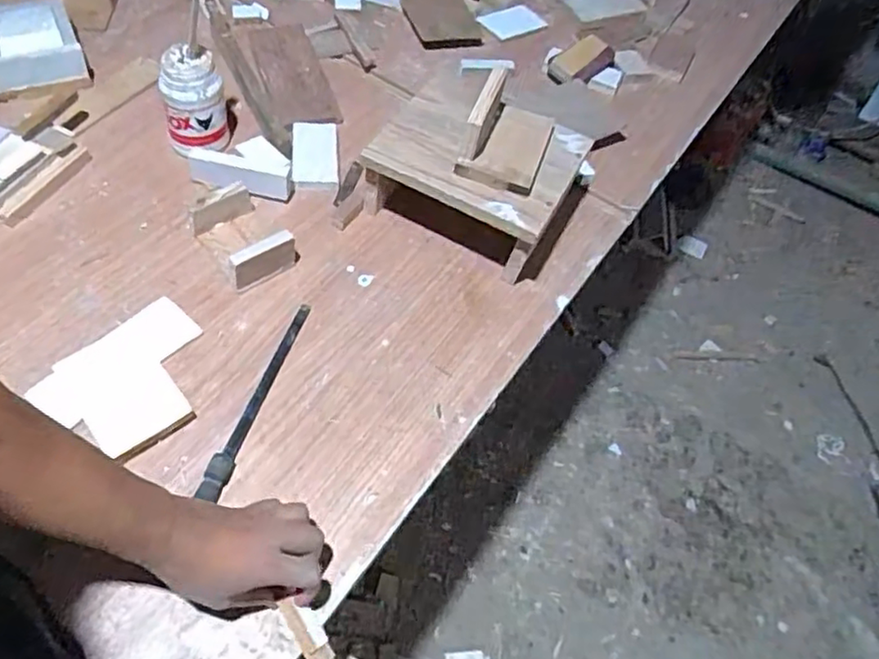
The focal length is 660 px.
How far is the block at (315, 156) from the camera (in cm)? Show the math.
Edge pixels: (315, 122), (315, 189)
True size ≈ 9.0 cm
Size in pixels = 189 - 122 = 67 px
Depth = focal length * true size / size in pixels = 660 * 9.0 / 67 = 88.7 cm
